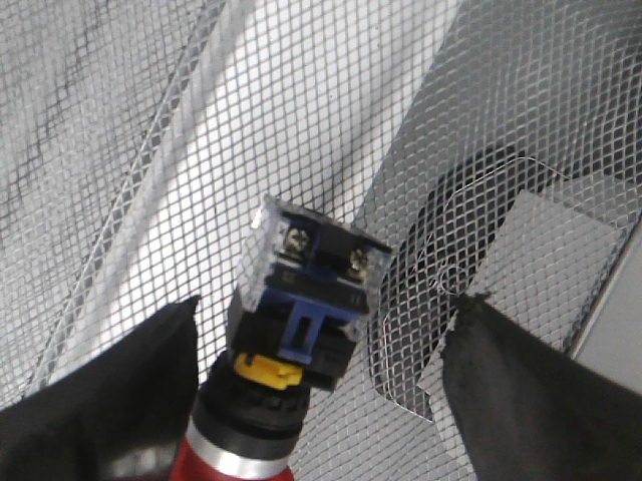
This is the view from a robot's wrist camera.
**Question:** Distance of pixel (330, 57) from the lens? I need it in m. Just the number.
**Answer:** 0.235

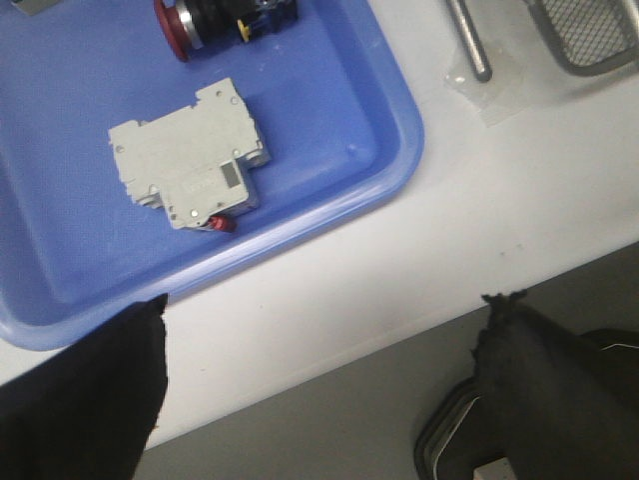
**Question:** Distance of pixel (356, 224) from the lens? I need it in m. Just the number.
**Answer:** 0.294

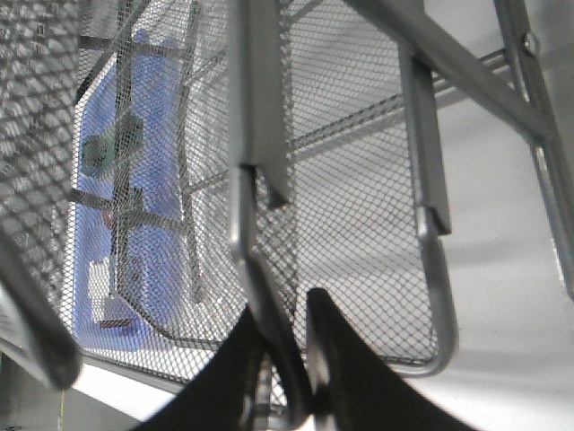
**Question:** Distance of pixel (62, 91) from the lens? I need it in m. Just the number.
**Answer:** 0.158

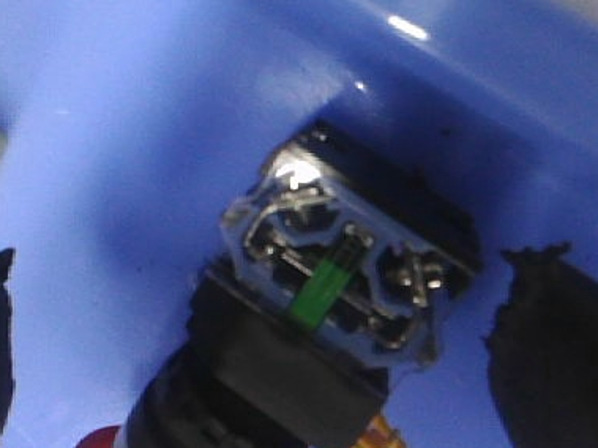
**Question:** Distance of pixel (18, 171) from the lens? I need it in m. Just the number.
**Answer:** 0.156

